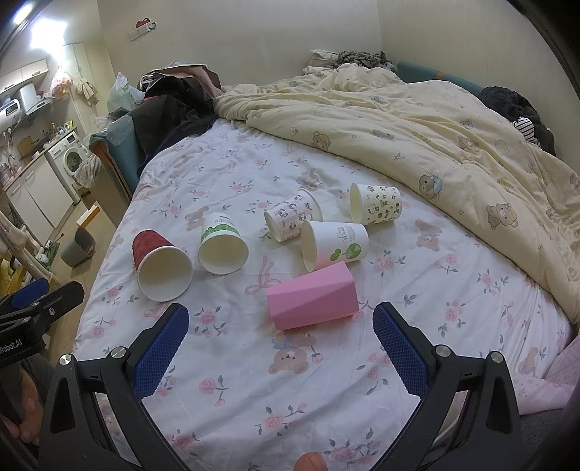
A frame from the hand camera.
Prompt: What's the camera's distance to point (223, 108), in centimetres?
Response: About 84.2 cm.

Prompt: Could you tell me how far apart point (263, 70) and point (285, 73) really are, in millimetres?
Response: About 159 mm.

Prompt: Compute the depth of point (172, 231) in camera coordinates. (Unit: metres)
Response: About 0.402 m.

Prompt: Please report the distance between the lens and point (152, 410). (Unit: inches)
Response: About 7.0 in.

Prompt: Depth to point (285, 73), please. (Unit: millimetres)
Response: About 1261 mm.

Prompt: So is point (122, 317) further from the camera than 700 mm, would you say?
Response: No.

